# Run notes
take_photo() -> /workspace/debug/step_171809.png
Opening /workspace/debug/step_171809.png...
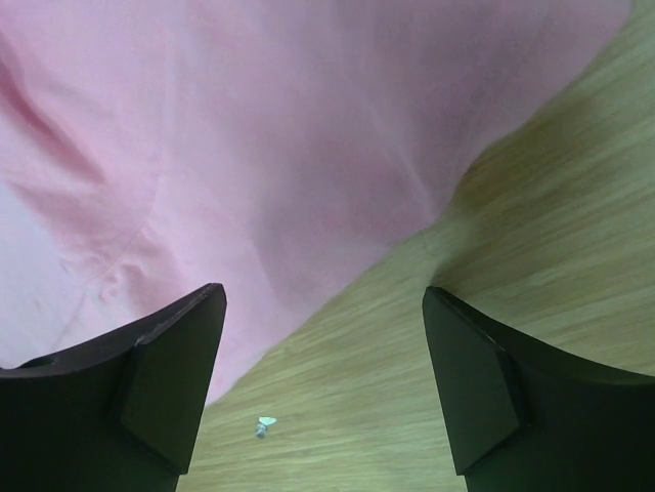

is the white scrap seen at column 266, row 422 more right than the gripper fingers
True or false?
False
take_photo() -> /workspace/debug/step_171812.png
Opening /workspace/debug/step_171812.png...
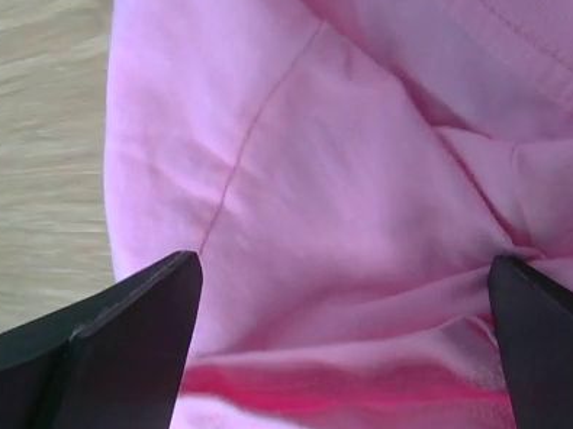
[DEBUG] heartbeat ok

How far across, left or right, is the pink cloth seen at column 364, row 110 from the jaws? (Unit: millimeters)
It's 6 millimetres right.
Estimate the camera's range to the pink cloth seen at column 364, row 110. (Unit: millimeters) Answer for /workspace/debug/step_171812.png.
143 millimetres.
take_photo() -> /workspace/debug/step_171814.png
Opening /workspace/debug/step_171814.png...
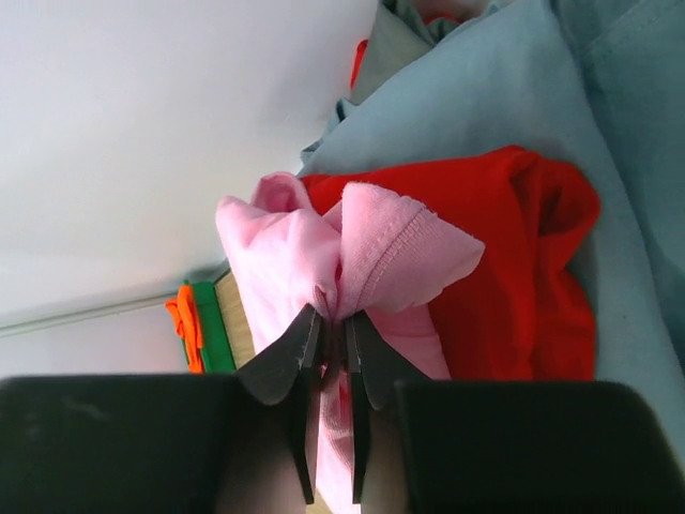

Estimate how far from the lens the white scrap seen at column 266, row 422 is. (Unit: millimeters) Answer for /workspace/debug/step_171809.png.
Approximately 252 millimetres.
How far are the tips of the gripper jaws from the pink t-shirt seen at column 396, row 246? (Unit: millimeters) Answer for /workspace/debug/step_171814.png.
roughly 36 millimetres
